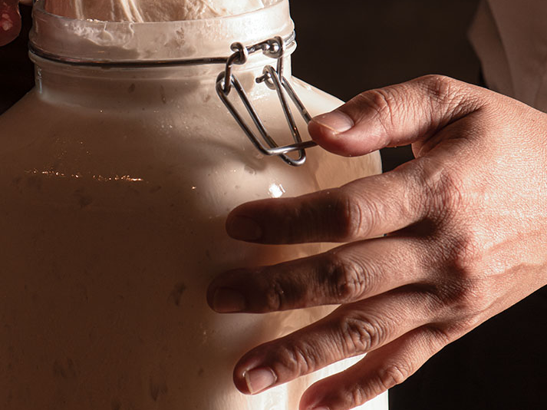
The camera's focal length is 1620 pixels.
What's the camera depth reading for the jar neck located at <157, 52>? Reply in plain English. The distance from the camera to the jar neck located at <157, 52> is 59.7cm.
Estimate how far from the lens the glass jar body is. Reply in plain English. The z-distance from the camera to the glass jar body is 58.7cm.
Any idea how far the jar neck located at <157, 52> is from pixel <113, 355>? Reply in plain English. The estimated distance from pixel <113, 355> to the jar neck located at <157, 52> is 11.2cm.
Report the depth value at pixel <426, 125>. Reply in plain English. Measured from the camera, pixel <426, 125> is 60.3cm away.
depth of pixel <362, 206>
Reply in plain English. Pixel <362, 206> lies at roughly 56.4cm from the camera.
